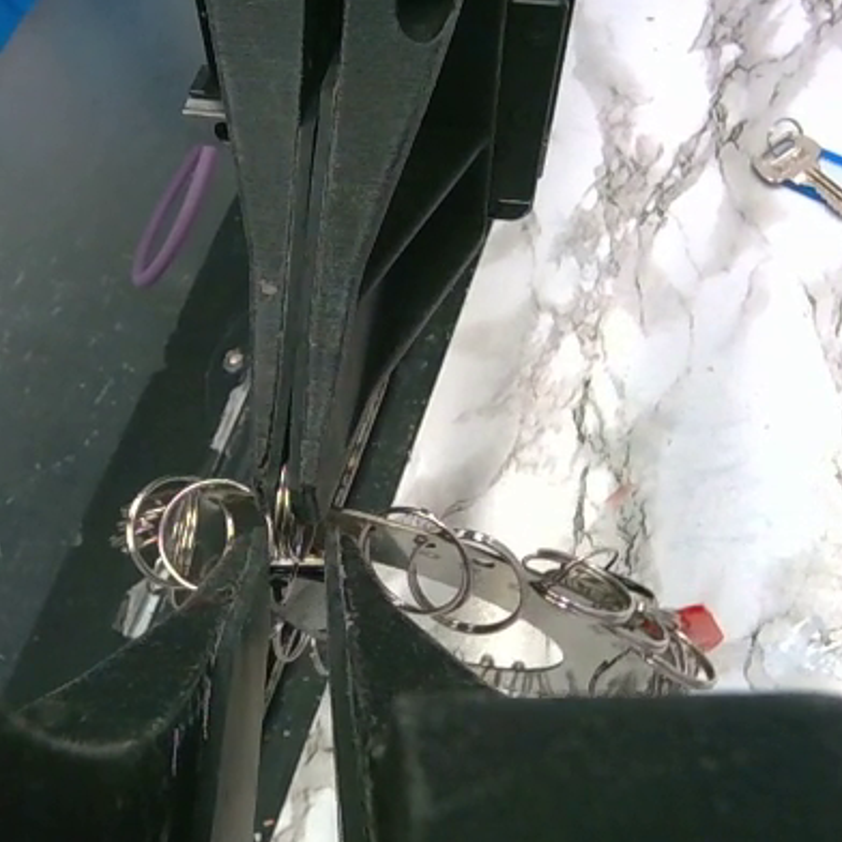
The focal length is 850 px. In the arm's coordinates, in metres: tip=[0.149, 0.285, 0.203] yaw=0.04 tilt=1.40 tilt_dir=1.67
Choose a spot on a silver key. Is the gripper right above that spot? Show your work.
Silver key: at (791, 155)
Where the gripper would land: (297, 556)
Gap right in the image ≈ 0.157 m
Gap up in the image ≈ 0.234 m
Image right, in the arm's axes = (cos(yaw), sin(yaw)) = (cos(0.04), sin(0.04)) = (0.999, 0.040)
Image up, in the arm's axes = (-sin(yaw), cos(yaw)) = (-0.040, 0.999)
Move = gap right × image right + gap up × image up = 0.157 × (0.999, 0.040) + 0.234 × (-0.040, 0.999) = (0.147, 0.240) m
Goal = tip + move = (0.149, 0.285) + (0.147, 0.240) = (0.296, 0.525) m
Length of the move = √(0.147² + 0.240²) = 0.281 m
Lined up (within 0.02 m)? 0.281 ≥ 0.02, so no
